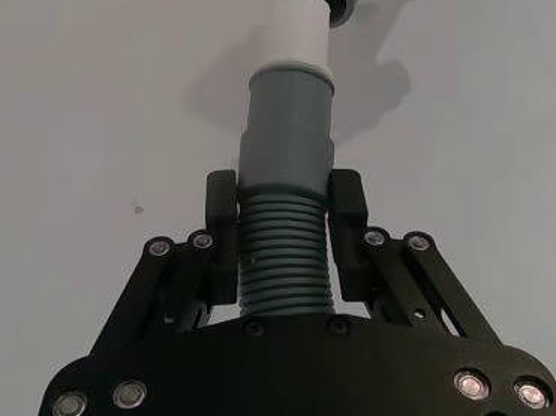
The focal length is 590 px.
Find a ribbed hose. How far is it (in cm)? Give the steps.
Position in the image: (285, 277)
Endpoints: (240, 254), (326, 252)
Size in the image = √((326 - 240)² + (254 - 252)²) = 86 px
Actual size ≈ 2.2 cm
Distance = focal length · actual size / size in the image = 590 · 2.2 / 86 = 15.1 cm
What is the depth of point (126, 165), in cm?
32.3
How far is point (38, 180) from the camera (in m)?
0.325
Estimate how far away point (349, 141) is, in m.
0.305
